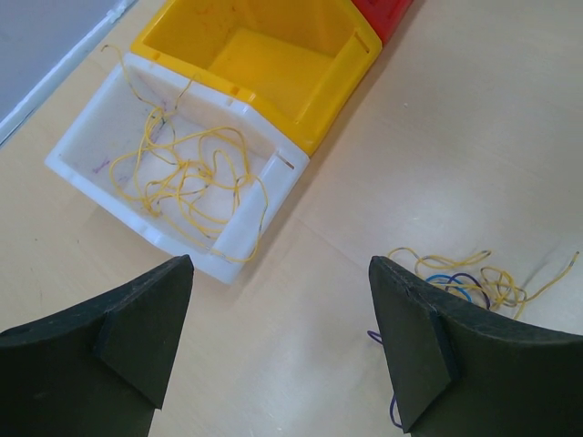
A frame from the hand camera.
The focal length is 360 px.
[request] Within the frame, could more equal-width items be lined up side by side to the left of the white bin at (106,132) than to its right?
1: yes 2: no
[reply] 2
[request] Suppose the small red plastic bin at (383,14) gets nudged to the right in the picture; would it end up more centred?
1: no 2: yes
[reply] 1
